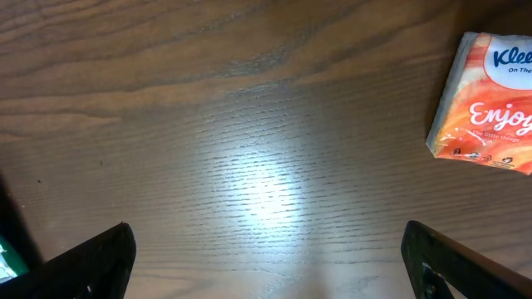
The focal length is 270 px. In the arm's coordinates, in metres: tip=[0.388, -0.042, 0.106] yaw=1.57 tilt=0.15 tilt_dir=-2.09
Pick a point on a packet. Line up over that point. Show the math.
Packet: at (480, 131)
Spot straight below the gripper: (285, 141)
Error right in the image ~ 0.108 m
Error up in the image ~ 0.025 m
Image right, in the arm's axes = (cos(yaw), sin(yaw)) = (cos(1.57), sin(1.57)) = (0.001, 1.000)
Image up, in the arm's axes = (-sin(yaw), cos(yaw)) = (-1.000, 0.001)
Move = error right * image right + error up * image up = 0.108 * (0.001, 1.000) + 0.025 * (-1.000, 0.001) = (-0.025, 0.108) m
Goal = tip + move = (0.388, -0.042) + (-0.025, 0.108) = (0.363, 0.066) m
Distance to move = sqrt((-0.025)**2 + 0.108**2) = 0.111 m
Lined up already (within 0.02 m)? 0.111 >= 0.02, so no
